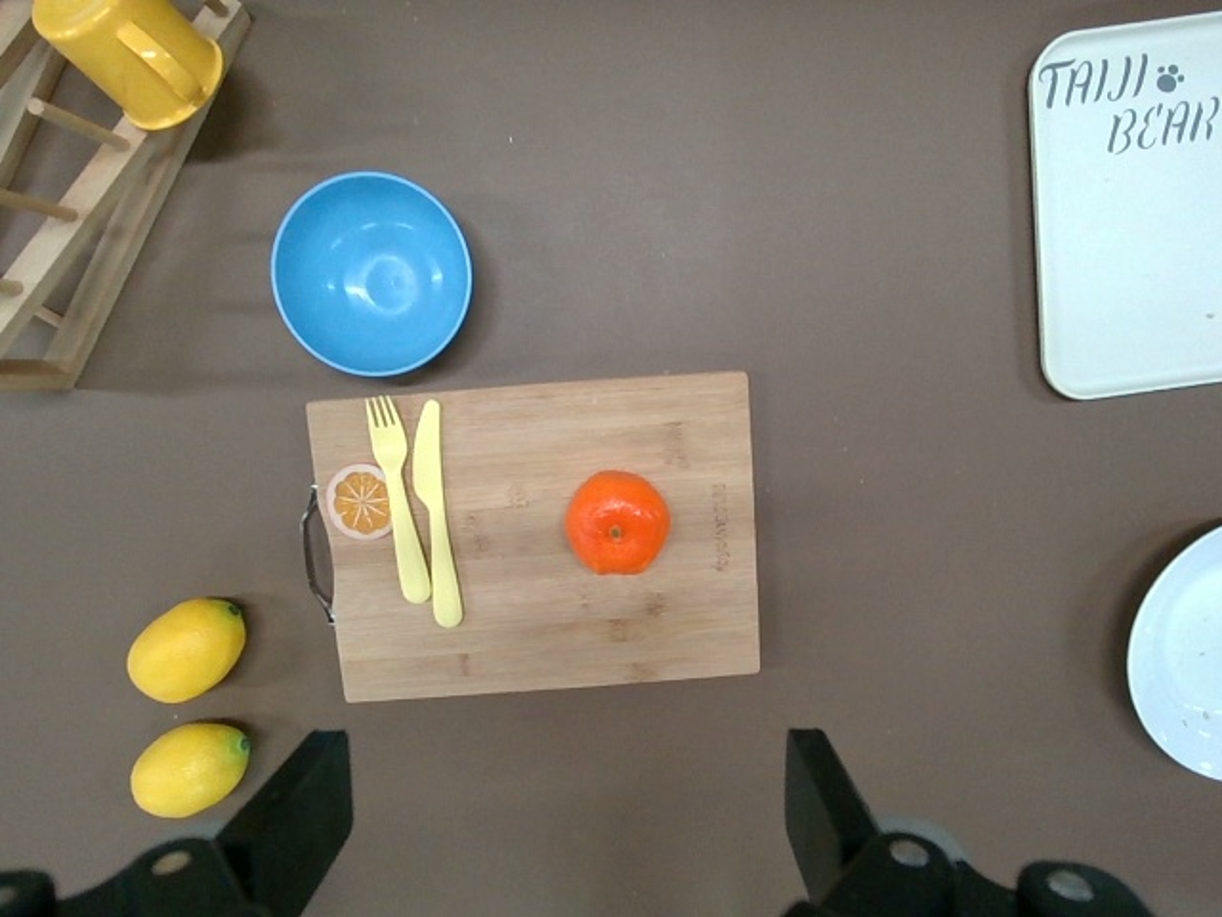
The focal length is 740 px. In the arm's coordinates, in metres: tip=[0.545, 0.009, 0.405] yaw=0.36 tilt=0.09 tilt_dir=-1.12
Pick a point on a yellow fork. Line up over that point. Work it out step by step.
Yellow fork: pixel (396, 497)
Spot straight below the gripper: (599, 458)
Offset right in the picture ≈ -0.151 m
Offset up in the picture ≈ -0.024 m
Picture right, in the arm's axes = (cos(yaw), sin(yaw)) = (cos(0.36), sin(0.36)) = (0.936, 0.352)
Picture up, in the arm's axes = (-sin(yaw), cos(yaw)) = (-0.352, 0.936)
Move = offset right * picture right + offset up * picture up = -0.151 * (0.936, 0.352) + (-0.024) * (-0.352, 0.936) = (-0.133, -0.076) m
Target = tip + move = (0.545, 0.009) + (-0.133, -0.076) = (0.412, -0.067) m
Length of the move = sqrt((-0.133)^2 + (-0.076)^2) = 0.153 m
Lined up already (within 0.02 m)? 0.153 >= 0.02, so no
